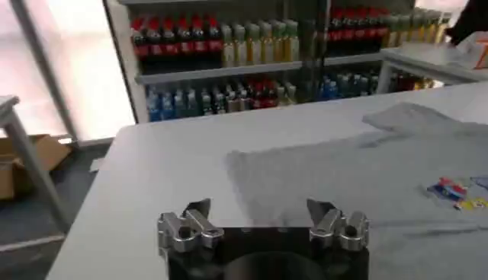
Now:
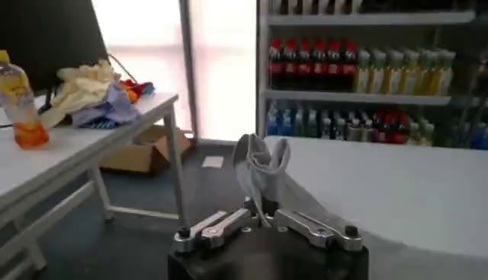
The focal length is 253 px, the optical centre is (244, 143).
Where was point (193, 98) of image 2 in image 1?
[57, 97]
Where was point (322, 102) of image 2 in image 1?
[199, 80]
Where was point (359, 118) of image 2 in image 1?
[235, 90]
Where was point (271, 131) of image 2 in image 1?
[153, 117]
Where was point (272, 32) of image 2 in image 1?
[131, 12]
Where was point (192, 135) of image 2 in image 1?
[70, 140]
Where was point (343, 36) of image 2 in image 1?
[205, 12]
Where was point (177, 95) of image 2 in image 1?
[15, 98]
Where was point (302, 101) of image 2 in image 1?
[179, 82]
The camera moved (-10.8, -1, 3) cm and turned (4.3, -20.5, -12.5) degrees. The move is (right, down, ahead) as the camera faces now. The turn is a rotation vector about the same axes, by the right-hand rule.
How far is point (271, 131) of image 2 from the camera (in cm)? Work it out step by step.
Same point in image 1: (153, 117)
Lens distortion: small
Without the rotation = (153, 117) rotated by (-4.3, 20.5, 12.5) degrees = (252, 129)
Parallax in x = 252 - 271 = -19 px
Pixels from centre = 252 - 244 = 8 px
Depth = (focal length * move right - pixels from centre * move ahead) / parallax = (253 * (-10.8) - 8 * 3) / (-19) = (-2732.4 - 24) / (-19) = -2756.4 / (-19) = 145.1 cm
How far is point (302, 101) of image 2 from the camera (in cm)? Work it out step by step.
Same point in image 1: (179, 82)
Lens distortion: small
Without the rotation = (179, 82) rotated by (-4.3, 20.5, 12.5) degrees = (283, 100)
Parallax in x = 283 - 302 = -19 px
Pixels from centre = 283 - 244 = 39 px
Depth = (focal length * move right - pixels from centre * move ahead) / parallax = (253 * (-10.8) - 39 * 3) / (-19) = (-2732.4 - 117) / (-19) = -2849.4 / (-19) = 150.0 cm
